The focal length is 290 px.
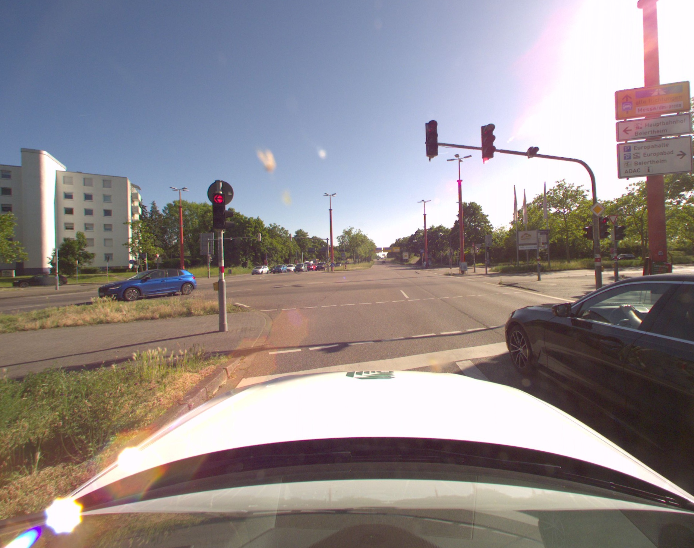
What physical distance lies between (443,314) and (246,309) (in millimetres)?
6422

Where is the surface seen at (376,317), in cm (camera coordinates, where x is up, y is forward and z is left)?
(-119, 828, -88)

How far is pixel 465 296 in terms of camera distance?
476 inches

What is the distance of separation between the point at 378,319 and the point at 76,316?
883 cm

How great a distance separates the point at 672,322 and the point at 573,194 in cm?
4054

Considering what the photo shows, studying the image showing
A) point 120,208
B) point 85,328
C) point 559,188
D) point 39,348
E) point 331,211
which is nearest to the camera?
point 39,348

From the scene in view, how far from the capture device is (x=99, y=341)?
6.88m

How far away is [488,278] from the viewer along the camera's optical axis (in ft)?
73.4

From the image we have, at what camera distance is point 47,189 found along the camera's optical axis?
52.0 meters

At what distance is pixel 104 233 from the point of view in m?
58.2

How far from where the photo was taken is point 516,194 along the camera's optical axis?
3281cm

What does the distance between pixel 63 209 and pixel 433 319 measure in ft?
238

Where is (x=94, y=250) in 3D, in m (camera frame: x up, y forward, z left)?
(4.47, 57.63, 46.69)

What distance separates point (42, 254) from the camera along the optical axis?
51.5 meters

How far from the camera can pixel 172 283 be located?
1595 centimetres

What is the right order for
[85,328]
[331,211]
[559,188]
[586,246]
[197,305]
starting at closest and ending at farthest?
1. [85,328]
2. [197,305]
3. [559,188]
4. [331,211]
5. [586,246]

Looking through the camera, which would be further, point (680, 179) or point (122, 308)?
point (680, 179)

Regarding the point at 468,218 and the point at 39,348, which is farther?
the point at 468,218

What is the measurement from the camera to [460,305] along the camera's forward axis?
9979 millimetres

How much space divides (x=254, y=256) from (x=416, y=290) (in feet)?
232

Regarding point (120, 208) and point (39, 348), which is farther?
point (120, 208)

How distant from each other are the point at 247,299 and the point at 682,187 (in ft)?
121

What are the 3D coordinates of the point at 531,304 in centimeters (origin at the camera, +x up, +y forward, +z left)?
(-42, 394, -258)
